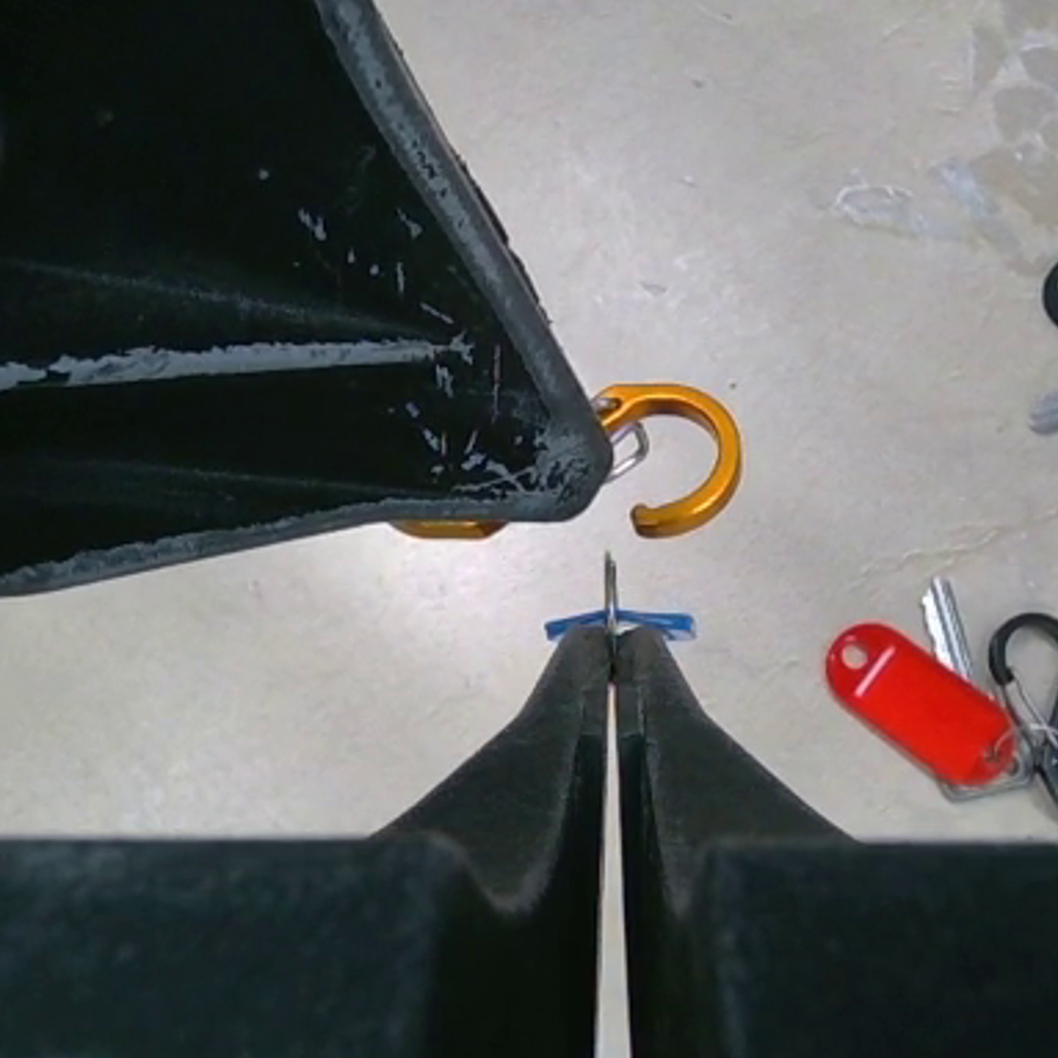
Query: Would taping a card over the left half of the image leave the red-tagged key at (888,683) mostly uncovered?
Result: yes
Query: Would shoving the red-tagged key at (888,683) rightward bring it closer to the middle of the picture?
Result: no
